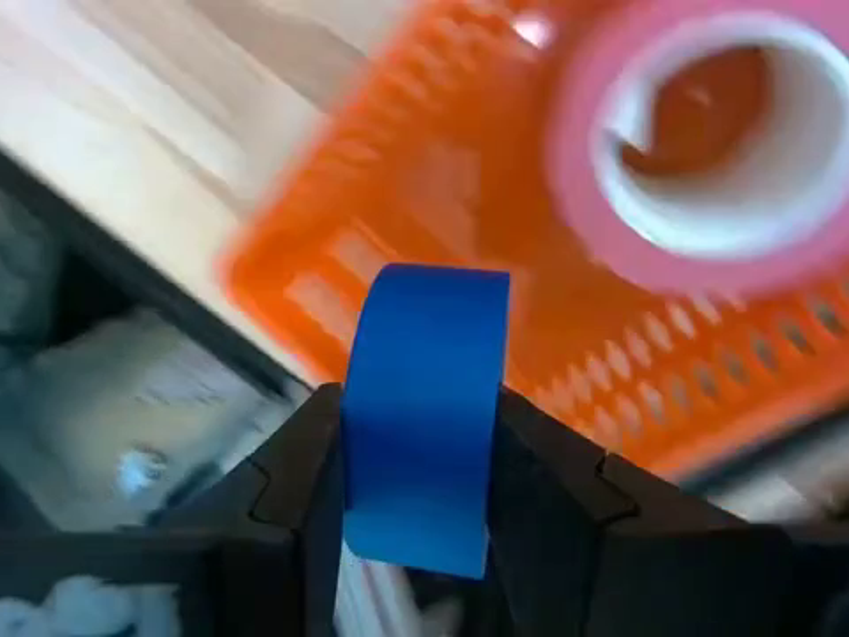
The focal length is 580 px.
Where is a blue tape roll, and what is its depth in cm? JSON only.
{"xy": [420, 407], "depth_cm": 9.0}
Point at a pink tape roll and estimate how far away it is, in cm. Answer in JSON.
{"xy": [722, 131], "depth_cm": 14.2}
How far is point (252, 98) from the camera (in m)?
0.184
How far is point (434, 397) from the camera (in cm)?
8.9
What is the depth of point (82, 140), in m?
0.214
